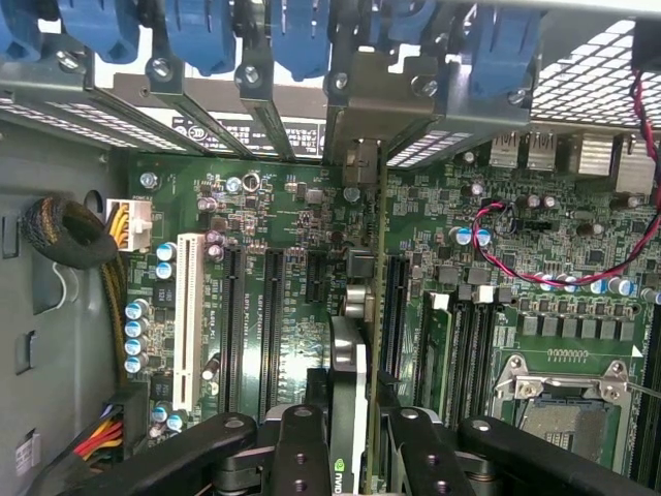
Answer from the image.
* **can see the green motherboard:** Yes
